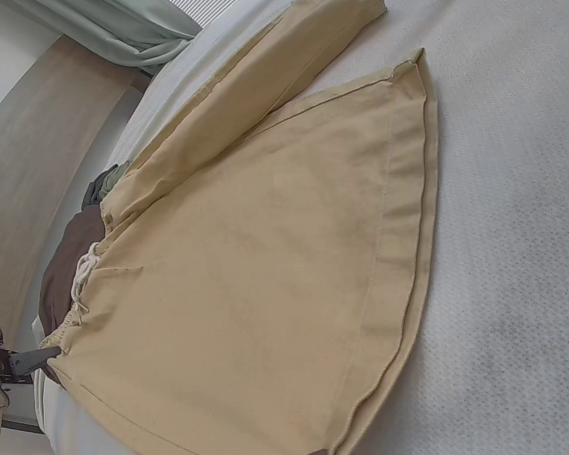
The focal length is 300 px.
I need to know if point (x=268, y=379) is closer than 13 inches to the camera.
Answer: Yep
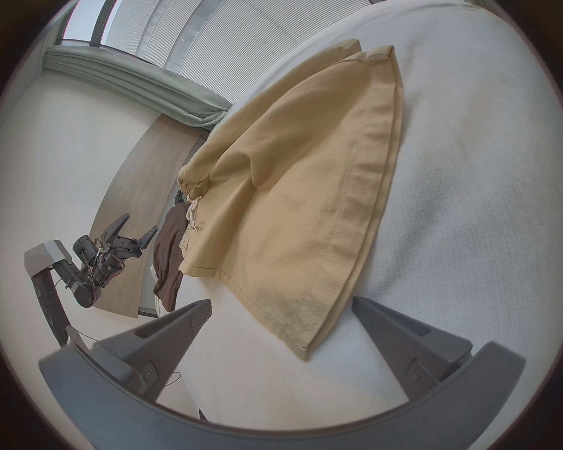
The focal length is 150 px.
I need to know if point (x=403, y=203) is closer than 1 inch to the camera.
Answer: Nope
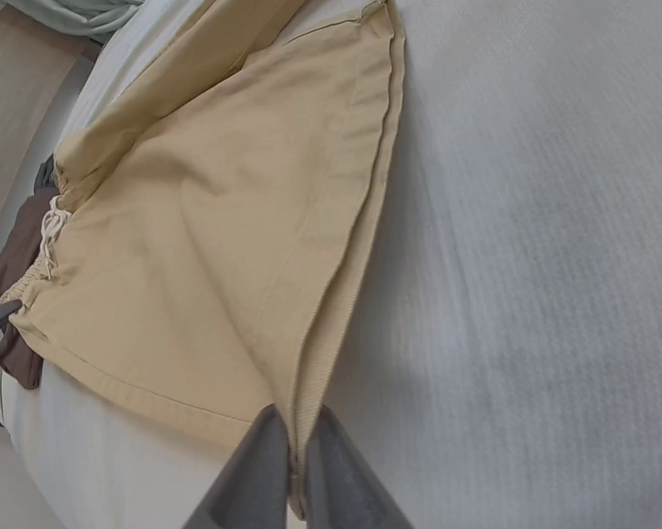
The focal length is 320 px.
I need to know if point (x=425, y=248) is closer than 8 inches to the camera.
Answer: Yep
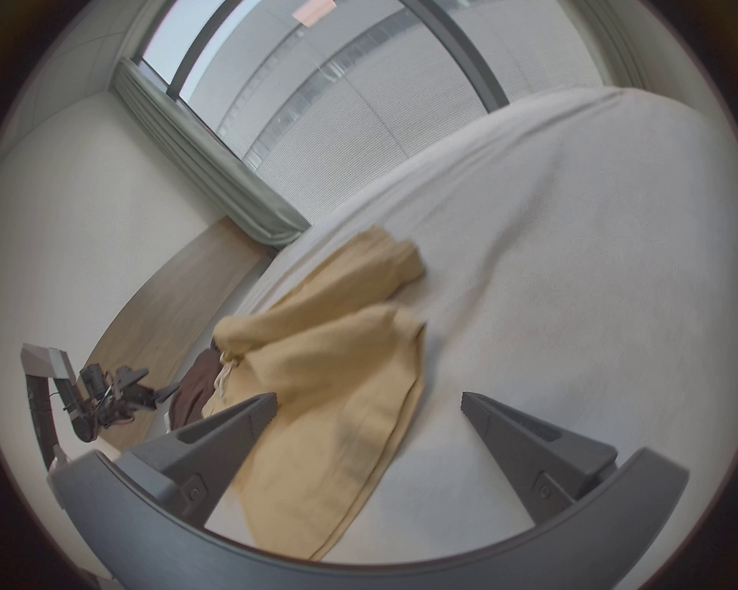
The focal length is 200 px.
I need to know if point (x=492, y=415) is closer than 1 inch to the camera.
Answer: Nope
